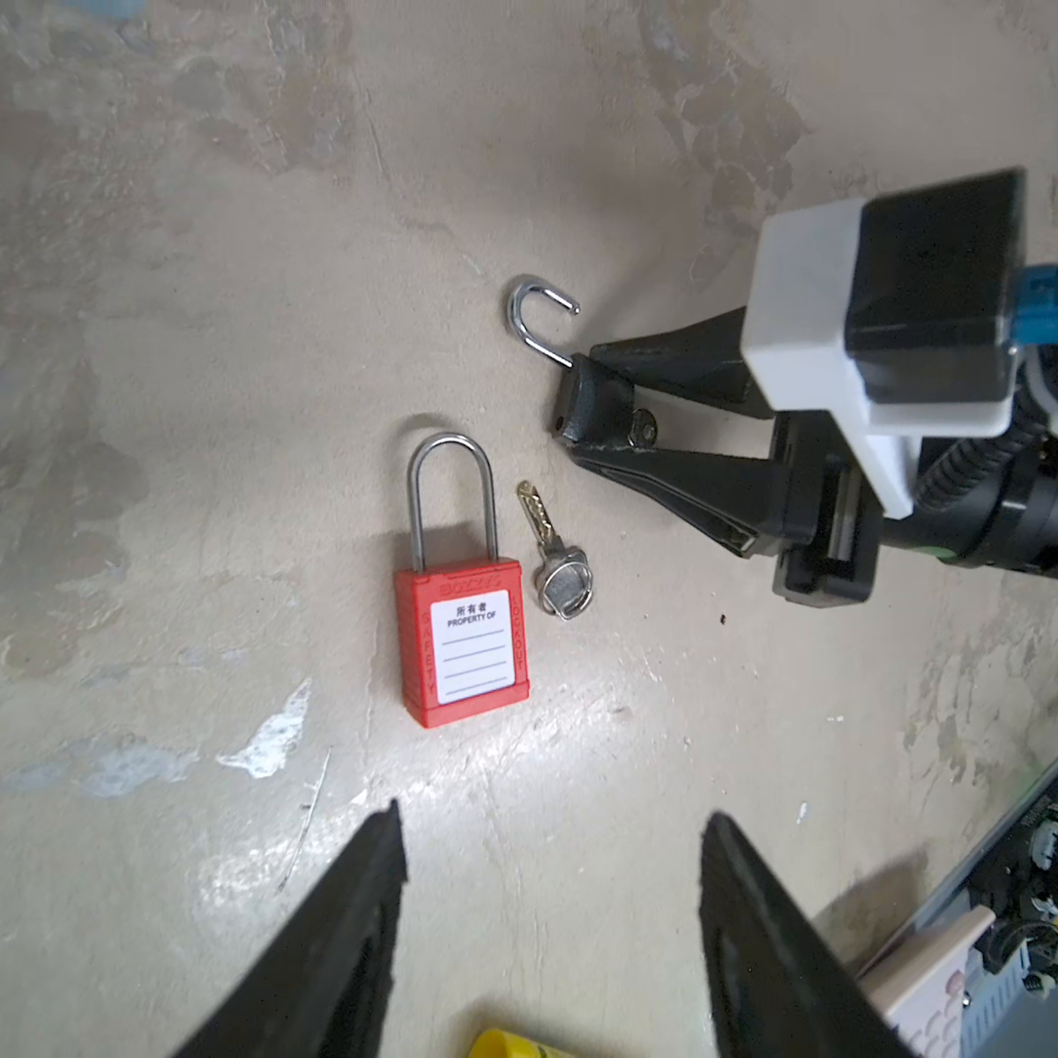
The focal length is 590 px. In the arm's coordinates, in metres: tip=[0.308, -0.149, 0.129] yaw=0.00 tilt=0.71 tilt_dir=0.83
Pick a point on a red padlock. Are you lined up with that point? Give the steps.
Red padlock: pixel (463, 642)
Going straight down, the gripper lands at: (366, 689)
Error right in the picture ≈ 0.024 m
Error up in the picture ≈ 0.015 m
Picture right, in the arm's axes = (cos(yaw), sin(yaw)) = (cos(0.00), sin(0.00)) = (1.000, 0.000)
Picture up, in the arm's axes = (-sin(yaw), cos(yaw)) = (0.000, 1.000)
Move = error right * picture right + error up * picture up = 0.024 * (1.000, 0.000) + 0.015 * (0.000, 1.000) = (0.024, 0.015) m
Goal = tip + move = (0.308, -0.149) + (0.024, 0.015) = (0.332, -0.134) m
Length of the move = sqrt(0.024^2 + 0.015^2) = 0.028 m
Lined up (within 0.02 m)? 0.028 >= 0.02, so no
